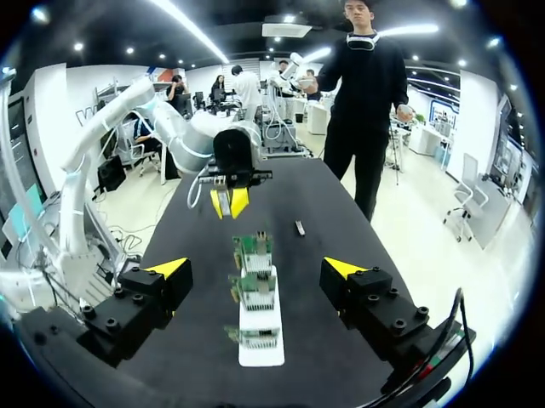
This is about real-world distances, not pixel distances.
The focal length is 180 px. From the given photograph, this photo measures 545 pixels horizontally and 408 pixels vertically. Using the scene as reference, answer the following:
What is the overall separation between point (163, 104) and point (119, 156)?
314.2cm

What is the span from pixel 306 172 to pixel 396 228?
1371 mm

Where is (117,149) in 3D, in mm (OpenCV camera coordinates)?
(-3005, -1024, 2725)

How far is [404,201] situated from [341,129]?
1.574 meters

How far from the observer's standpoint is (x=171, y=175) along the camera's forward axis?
2.470 m

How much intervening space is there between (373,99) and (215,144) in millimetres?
910

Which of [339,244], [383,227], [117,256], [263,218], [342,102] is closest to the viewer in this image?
[339,244]

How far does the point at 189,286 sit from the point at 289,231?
0.405m

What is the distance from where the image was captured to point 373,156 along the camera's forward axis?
0.907 m

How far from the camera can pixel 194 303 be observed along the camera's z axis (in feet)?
1.050

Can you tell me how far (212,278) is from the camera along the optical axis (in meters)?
0.377

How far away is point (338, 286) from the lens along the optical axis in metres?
0.084

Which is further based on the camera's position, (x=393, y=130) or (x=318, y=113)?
(x=318, y=113)

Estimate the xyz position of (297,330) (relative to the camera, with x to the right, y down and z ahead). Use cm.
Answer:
(6.6, 24.8, 26.7)

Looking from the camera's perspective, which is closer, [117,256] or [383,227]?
[117,256]

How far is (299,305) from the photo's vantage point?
1.021 ft

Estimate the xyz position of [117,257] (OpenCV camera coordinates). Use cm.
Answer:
(-130.4, 53.1, 117.4)

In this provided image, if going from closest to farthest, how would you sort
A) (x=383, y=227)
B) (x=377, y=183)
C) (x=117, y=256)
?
1. (x=377, y=183)
2. (x=117, y=256)
3. (x=383, y=227)

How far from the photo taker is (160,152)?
7.864ft

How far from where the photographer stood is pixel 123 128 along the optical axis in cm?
255.1

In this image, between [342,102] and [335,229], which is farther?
[342,102]

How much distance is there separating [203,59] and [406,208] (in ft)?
22.282

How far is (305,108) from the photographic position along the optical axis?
4.493 metres
